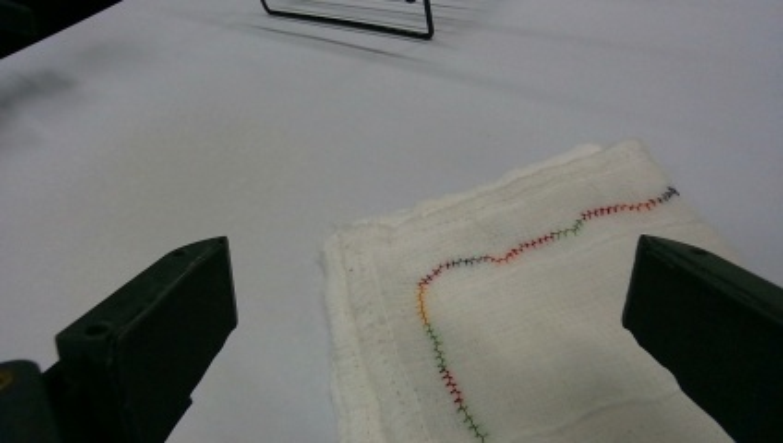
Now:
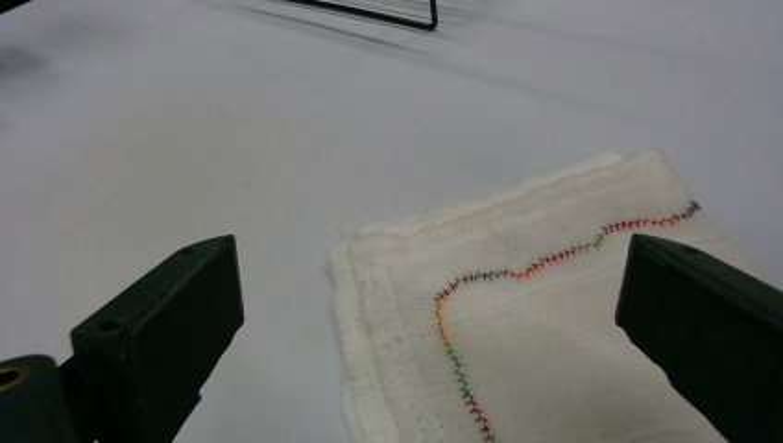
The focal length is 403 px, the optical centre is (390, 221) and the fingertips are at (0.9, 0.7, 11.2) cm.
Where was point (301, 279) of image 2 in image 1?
[296, 270]
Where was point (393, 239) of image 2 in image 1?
[381, 229]
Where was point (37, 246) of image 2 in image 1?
[59, 246]
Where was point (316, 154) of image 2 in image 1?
[314, 155]
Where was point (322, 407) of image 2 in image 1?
[310, 385]
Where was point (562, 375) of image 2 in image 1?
[534, 350]
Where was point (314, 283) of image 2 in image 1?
[309, 273]
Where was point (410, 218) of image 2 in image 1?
[399, 211]
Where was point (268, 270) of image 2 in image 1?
[266, 263]
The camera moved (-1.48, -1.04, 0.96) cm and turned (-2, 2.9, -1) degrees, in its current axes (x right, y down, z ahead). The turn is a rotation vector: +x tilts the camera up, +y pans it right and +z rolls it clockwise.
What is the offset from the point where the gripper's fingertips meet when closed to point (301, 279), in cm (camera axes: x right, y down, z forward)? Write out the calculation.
In image 1: (296, 270)
Lens distortion: small
Without the rotation = (296, 270) rotated by (2, -2.9, 1) degrees = (274, 254)
Disparity in x = 274 − 301 = -27 px
Pixels from centre = 274 − 390 = -116 px
Depth = (focal length × move right − pixels from centre × move ahead) / disparity = (403 × (-1.48) − (-116) × 0.96) / (-27) = (-596.44 − (-111.36)) / (-27) = -485.08 / (-27) = 18.0 cm
Right of the camera = (x − centre x) × depth / focal length = (301 − 390) × 18.0 / 403 = -4.0 cm
Down from the camera = (y − centre y) × depth / focal length = (279 − 221) × 18.0 / 403 = 2.6 cm
Offset = (right, down, depth) − fingertips = (-4.0, 2.6, 18.0) − (0.9, 0.7, 11.2) = (-4.9, 1.9, 6.8) cm
Between the fingers? no
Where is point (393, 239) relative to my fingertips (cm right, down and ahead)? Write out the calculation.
In image 1: (381, 229)
Lens distortion: small
Without the rotation = (381, 229) rotated by (2, -2.9, 1) degrees = (361, 215)
Disparity in x = 361 − 393 = -32 px
Pixels from centre = 361 − 390 = -29 px
Depth = (focal length × move right − pixels from centre × move ahead) / disparity = (403 × (-1.48) − (-29) × 0.96) / (-32) = (-596.44 − (-27.84)) / (-32) = -568.6 / (-32) = 17.8 cm
Right of the camera = (x − centre x) × depth / focal length = (393 − 390) × 17.8 / 403 = 0.1 cm
Down from the camera = (y − centre y) × depth / focal length = (239 − 221) × 17.8 / 403 = 0.8 cm
Offset = (right, down, depth) − fingertips = (0.1, 0.8, 17.8) − (0.9, 0.7, 11.2) = (-0.8, 0.1, 6.6) cm
Between the fingers? no
